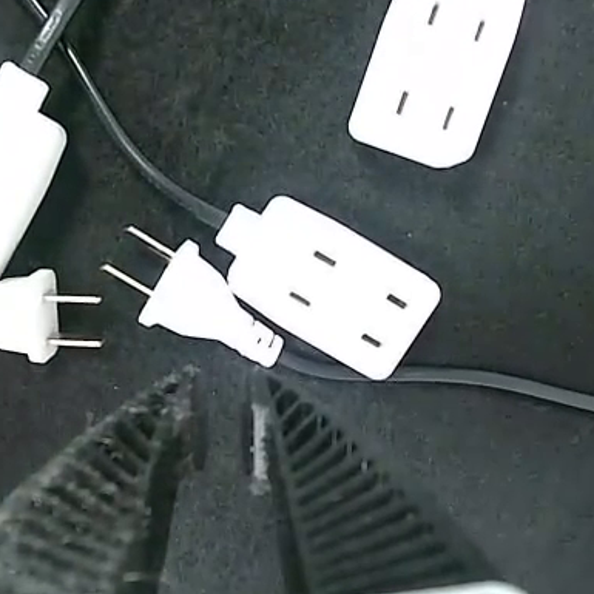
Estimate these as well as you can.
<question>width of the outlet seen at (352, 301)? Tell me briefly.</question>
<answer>Close to 30 mm.</answer>
